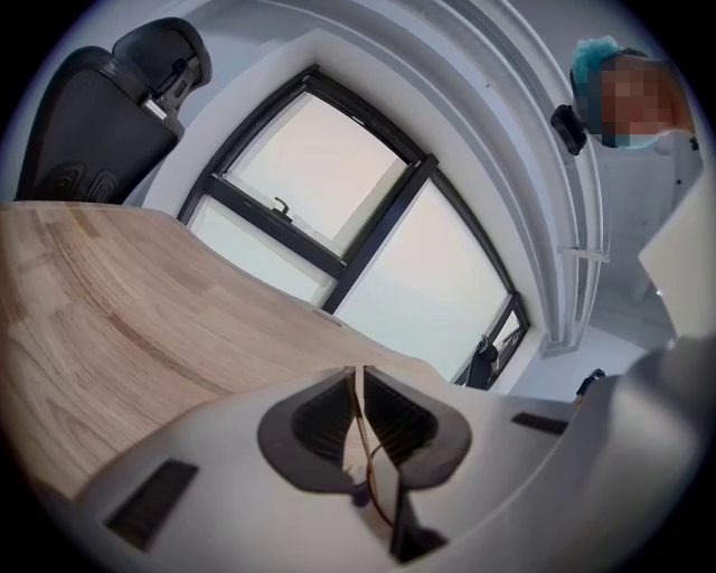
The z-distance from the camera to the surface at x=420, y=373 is 63.2 centimetres.
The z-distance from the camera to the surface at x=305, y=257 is 81.0 centimetres.
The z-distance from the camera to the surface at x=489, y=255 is 121.2 centimetres.
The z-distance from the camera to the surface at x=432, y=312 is 117.8 centimetres.
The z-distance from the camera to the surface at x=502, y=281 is 137.2 centimetres.
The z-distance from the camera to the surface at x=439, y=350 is 130.6 centimetres.
